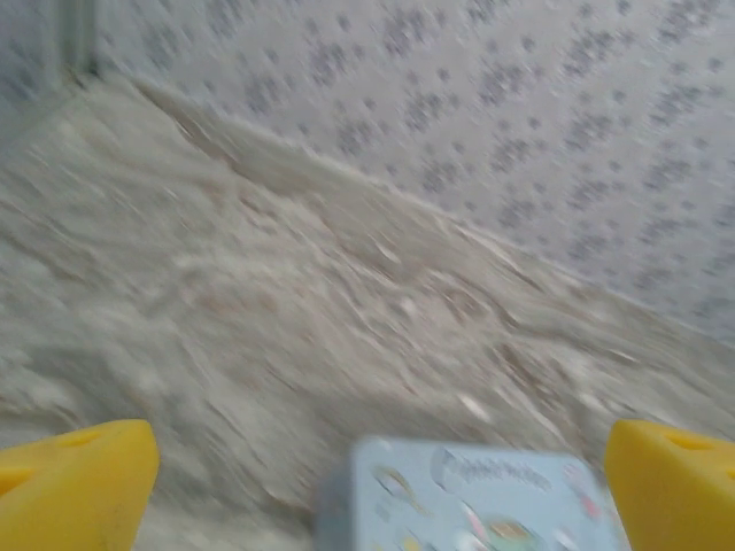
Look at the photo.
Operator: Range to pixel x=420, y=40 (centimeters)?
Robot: 45.9 centimeters
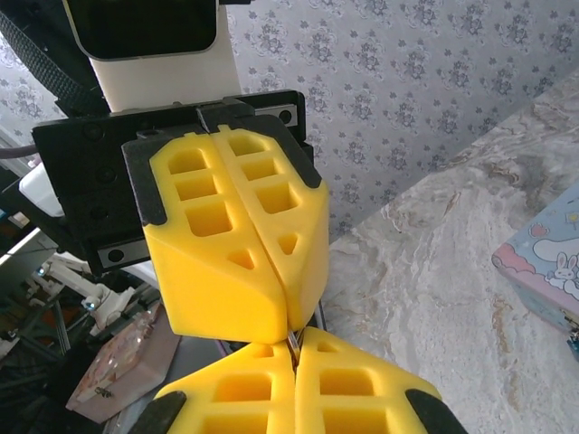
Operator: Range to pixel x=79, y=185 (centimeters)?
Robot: 12.3 centimeters
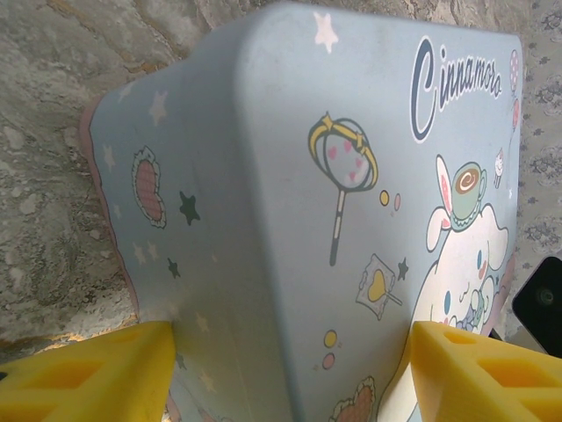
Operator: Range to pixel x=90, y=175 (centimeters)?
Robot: 9.9 centimeters
